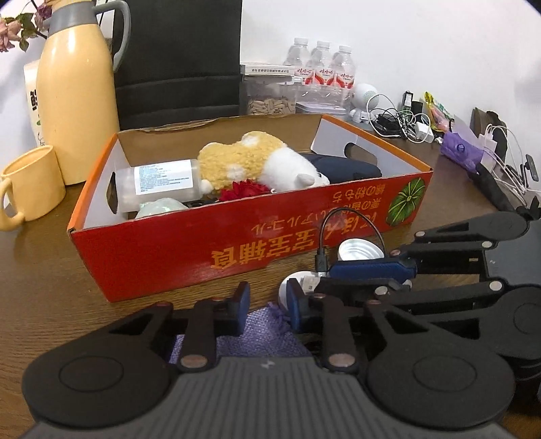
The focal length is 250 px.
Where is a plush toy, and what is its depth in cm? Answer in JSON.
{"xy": [260, 157], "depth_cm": 24.7}
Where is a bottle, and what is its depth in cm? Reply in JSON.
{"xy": [297, 54], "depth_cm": 49.9}
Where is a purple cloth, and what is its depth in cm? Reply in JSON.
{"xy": [463, 153], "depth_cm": 47.0}
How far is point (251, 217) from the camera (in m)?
0.161
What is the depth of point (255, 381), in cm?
5.2
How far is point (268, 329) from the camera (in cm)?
13.6
